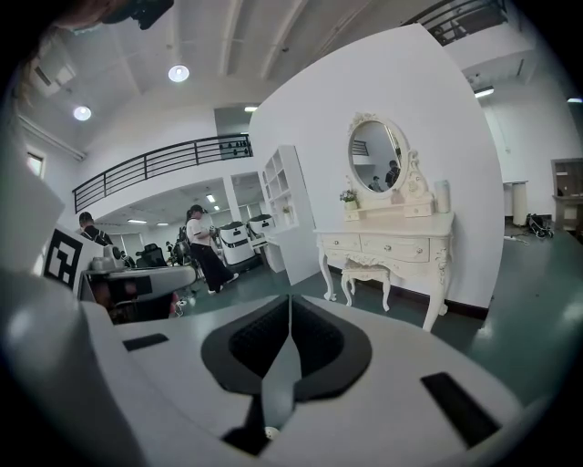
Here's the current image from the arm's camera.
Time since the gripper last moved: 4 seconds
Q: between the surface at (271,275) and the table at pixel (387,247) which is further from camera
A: surface at (271,275)
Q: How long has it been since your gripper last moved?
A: My gripper last moved 4 seconds ago.
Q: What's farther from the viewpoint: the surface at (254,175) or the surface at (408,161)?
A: surface at (254,175)
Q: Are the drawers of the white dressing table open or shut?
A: Shut
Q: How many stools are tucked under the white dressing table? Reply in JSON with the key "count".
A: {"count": 1}
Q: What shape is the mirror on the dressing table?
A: Oval
